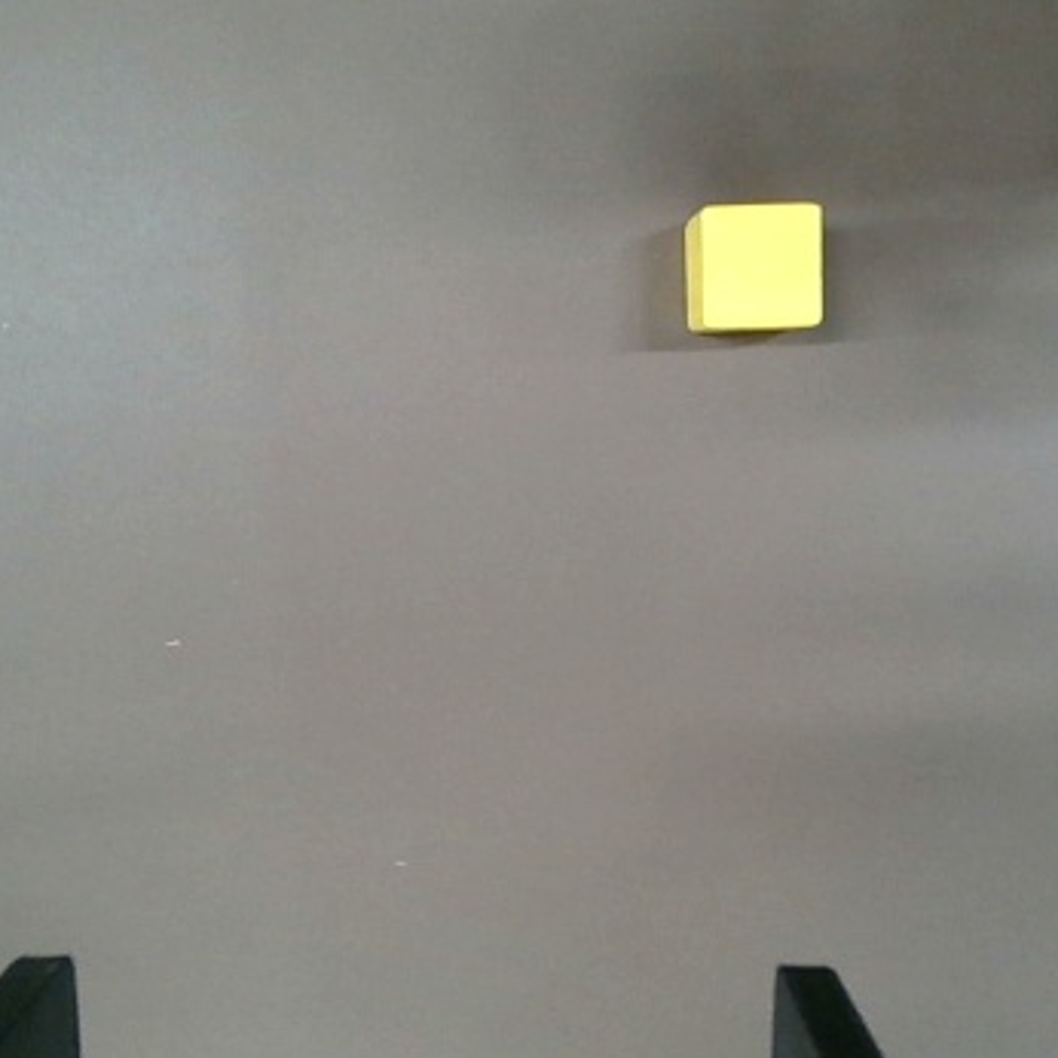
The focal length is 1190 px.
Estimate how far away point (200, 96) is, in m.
0.52
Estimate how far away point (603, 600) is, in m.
0.56
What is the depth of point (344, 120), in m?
0.53
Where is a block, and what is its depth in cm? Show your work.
Pixel: (753, 267)
Endpoints: (753, 203), (753, 334)
Span in the image = 334 - 203 = 131 px
True span ~ 5.3 cm
Depth = focal length * true span / span in the image = 1190 * 5.3 / 131 = 48.1 cm
